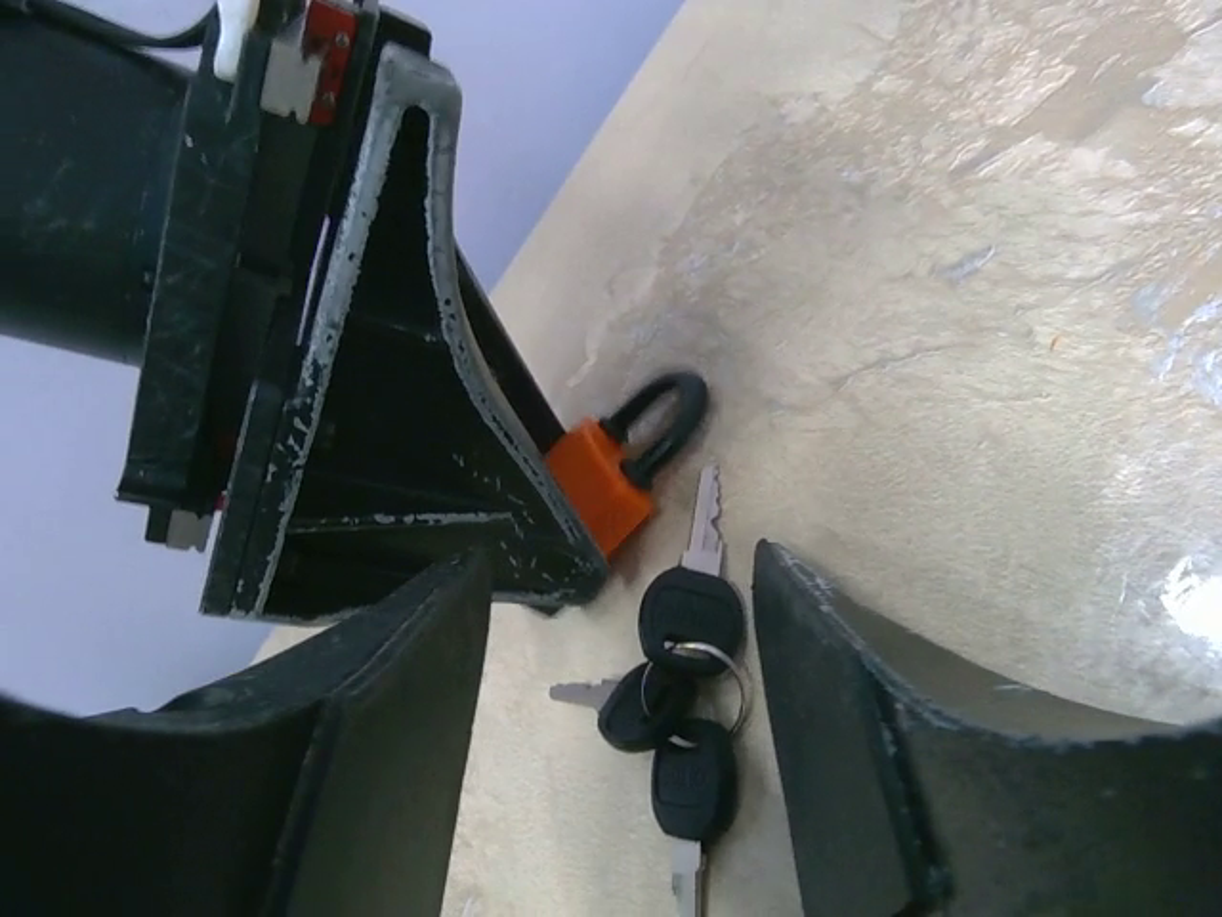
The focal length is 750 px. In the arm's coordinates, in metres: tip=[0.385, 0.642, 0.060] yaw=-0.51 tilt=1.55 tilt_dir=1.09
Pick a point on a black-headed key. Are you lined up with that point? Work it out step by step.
Black-headed key: at (631, 726)
Spot straight below the gripper: (696, 599)
Gap right in the picture ≈ -0.022 m
Gap up in the picture ≈ -0.022 m
Picture right, in the arm's axes = (cos(yaw), sin(yaw)) = (cos(-0.51), sin(-0.51)) = (0.873, -0.488)
Picture up, in the arm's axes = (-sin(yaw), cos(yaw)) = (0.488, 0.873)
Move = gap right × picture right + gap up × picture up = -0.022 × (0.873, -0.488) + (-0.022) × (0.488, 0.873) = (-0.030, -0.008) m
Target = tip + move = (0.385, 0.642) + (-0.030, -0.008) = (0.355, 0.634) m
Length of the move = √((-0.030)² + (-0.008)²) = 0.031 m
Lined up (within 0.02 m)? 0.031 ≥ 0.02, so no
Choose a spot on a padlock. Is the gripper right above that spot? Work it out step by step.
Padlock: at (604, 482)
Spot straight below the gripper: (696, 599)
Gap right in the picture ≈ -0.021 m
Gap up in the picture ≈ 0.037 m
Picture right, in the arm's axes = (cos(yaw), sin(yaw)) = (cos(-0.51), sin(-0.51)) = (0.873, -0.488)
Picture up, in the arm's axes = (-sin(yaw), cos(yaw)) = (0.488, 0.873)
Move = gap right × picture right + gap up × picture up = -0.021 × (0.873, -0.488) + 0.037 × (0.488, 0.873) = (0.000, 0.043) m
Target = tip + move = (0.385, 0.642) + (0.000, 0.043) = (0.385, 0.685) m
Length of the move = √(0.000² + 0.043²) = 0.043 m
Lined up (within 0.02 m)? 0.043 ≥ 0.02, so no
